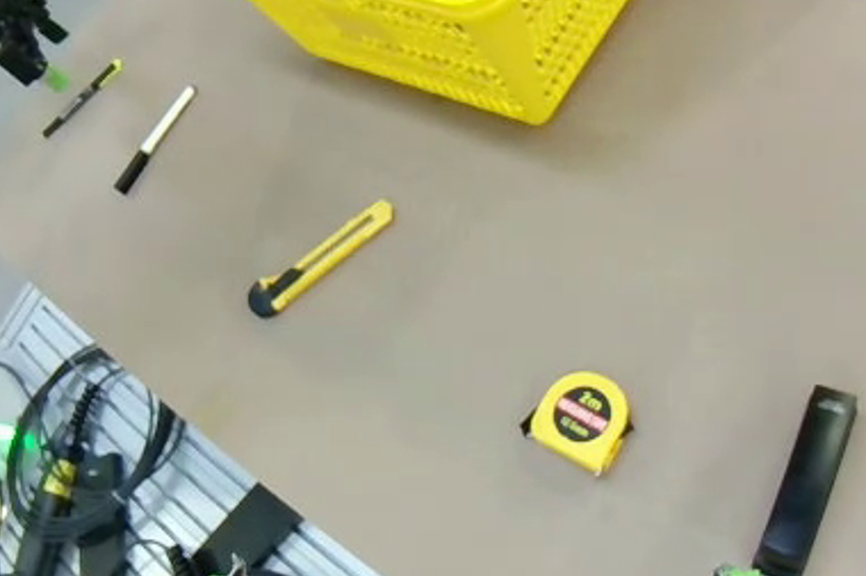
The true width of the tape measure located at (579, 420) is 6.0 cm.
